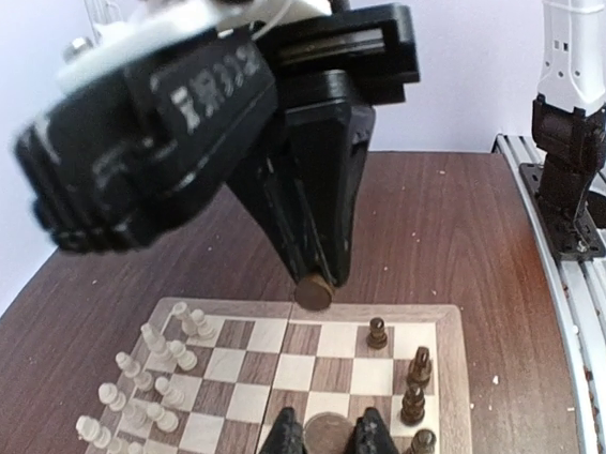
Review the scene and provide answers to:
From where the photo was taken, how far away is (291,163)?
140mm

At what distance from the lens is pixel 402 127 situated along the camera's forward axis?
595 millimetres

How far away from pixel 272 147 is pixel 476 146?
1.821 ft

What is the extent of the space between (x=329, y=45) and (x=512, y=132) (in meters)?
0.582

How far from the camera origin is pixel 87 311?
387 mm

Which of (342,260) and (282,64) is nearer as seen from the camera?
(282,64)

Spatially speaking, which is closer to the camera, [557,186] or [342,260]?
[342,260]

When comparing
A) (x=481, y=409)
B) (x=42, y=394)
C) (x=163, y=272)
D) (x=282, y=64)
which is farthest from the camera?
(x=163, y=272)

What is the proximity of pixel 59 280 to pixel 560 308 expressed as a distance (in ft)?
2.056

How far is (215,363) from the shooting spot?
274 mm

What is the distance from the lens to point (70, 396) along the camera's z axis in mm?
289

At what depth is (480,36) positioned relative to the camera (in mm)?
468

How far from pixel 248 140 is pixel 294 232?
78 millimetres

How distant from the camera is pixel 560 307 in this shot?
271 mm

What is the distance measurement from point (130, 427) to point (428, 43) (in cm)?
61.9

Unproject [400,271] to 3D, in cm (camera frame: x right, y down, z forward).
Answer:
(9.9, 4.5, 35.3)

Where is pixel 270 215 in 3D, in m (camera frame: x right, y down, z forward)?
(-0.013, -0.004, 0.138)

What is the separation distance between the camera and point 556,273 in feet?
0.993

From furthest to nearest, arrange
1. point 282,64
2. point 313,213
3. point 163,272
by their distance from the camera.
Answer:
1. point 163,272
2. point 313,213
3. point 282,64

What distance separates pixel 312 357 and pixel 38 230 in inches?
20.97

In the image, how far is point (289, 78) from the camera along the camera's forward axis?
0.106 meters

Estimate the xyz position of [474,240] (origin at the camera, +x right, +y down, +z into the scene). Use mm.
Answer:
(189, 14, 366)

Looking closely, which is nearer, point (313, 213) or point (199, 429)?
point (313, 213)
